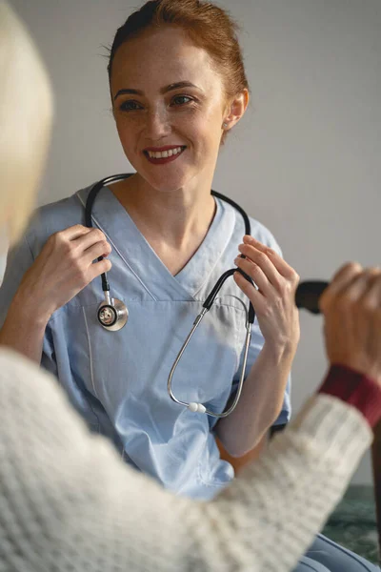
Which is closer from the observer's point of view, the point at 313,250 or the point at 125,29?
the point at 125,29

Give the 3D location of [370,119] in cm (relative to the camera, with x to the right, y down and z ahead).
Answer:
(50, -46, 188)

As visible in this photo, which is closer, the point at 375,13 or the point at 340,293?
the point at 340,293

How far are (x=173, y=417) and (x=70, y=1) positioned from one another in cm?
106

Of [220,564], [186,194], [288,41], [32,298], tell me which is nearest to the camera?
[220,564]

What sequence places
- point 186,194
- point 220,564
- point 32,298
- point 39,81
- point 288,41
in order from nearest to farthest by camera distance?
point 220,564 < point 39,81 < point 32,298 < point 186,194 < point 288,41

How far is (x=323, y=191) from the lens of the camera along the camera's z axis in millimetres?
1867

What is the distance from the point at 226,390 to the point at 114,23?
0.97 m

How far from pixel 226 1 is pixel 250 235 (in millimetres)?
802

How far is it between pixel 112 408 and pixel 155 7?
69 cm

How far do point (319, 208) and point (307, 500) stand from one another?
1.36 meters

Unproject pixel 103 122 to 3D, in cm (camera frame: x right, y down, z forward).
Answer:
(-22, -41, 167)

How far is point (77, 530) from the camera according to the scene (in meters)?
0.56

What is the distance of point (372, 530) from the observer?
68.6 inches

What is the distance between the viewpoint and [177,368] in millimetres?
1188

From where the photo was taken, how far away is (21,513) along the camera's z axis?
554 millimetres

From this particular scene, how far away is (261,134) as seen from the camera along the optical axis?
71.1 inches

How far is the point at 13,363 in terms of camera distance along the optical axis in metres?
0.58

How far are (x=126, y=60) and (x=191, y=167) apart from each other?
0.21 metres

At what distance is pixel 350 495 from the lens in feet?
6.56

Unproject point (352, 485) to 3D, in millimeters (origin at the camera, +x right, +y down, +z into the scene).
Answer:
(482, 593, 2002)

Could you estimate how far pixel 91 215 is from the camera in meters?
1.22

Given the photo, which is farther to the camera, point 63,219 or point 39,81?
point 63,219
